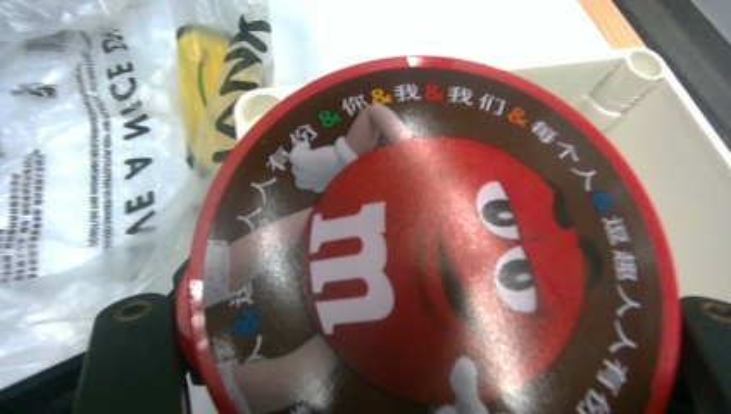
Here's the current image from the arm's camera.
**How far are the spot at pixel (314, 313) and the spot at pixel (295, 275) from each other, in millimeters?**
5 millimeters or so.

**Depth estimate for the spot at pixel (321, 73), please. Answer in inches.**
About 9.8 inches.

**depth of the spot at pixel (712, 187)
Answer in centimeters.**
Estimated at 15.9 centimeters.

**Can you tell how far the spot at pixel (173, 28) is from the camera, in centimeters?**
24.7 centimeters or so.

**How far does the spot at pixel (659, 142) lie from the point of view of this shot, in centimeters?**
Depth: 17.6 centimeters.

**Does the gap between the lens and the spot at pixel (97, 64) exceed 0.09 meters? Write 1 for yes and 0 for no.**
1

